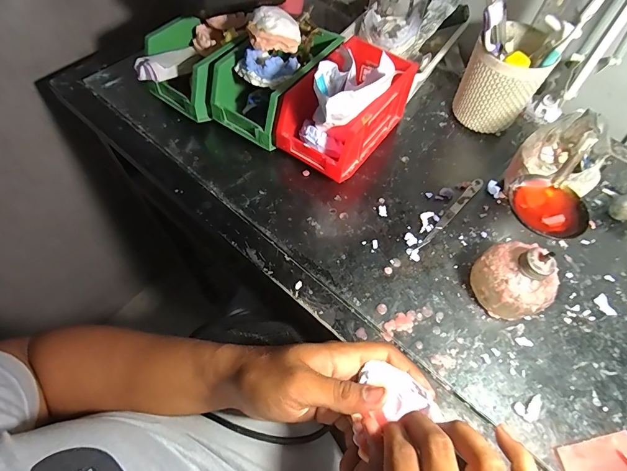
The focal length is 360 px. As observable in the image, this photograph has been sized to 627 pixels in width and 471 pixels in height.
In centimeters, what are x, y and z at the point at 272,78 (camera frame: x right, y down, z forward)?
(-4.9, -19.0, 43.2)

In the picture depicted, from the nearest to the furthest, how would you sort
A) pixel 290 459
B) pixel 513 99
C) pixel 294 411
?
pixel 294 411
pixel 290 459
pixel 513 99

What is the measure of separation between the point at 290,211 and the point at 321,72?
160 mm

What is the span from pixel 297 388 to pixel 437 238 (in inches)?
10.14

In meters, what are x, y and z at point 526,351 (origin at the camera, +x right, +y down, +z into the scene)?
(0.217, 0.118, 0.363)

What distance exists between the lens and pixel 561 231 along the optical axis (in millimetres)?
318

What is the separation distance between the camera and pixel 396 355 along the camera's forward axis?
28.8 cm

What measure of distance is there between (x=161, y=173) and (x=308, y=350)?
323 millimetres

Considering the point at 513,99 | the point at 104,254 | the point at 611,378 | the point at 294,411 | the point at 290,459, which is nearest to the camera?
the point at 294,411

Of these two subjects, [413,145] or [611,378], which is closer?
[611,378]

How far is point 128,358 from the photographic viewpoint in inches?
12.76

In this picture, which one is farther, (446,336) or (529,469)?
(446,336)

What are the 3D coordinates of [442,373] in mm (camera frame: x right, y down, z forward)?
(128, 136, 351)

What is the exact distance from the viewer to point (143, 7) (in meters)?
0.605

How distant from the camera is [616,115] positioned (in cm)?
51.1

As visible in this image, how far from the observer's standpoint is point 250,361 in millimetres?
281

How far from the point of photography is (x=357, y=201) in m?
0.449

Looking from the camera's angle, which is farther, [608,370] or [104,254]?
[104,254]

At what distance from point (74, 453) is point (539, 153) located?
500 mm

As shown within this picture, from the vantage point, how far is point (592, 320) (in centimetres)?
37.9

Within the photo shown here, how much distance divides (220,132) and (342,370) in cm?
36.9

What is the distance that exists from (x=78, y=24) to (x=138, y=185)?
33.5 centimetres

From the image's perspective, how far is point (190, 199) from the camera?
44.3cm
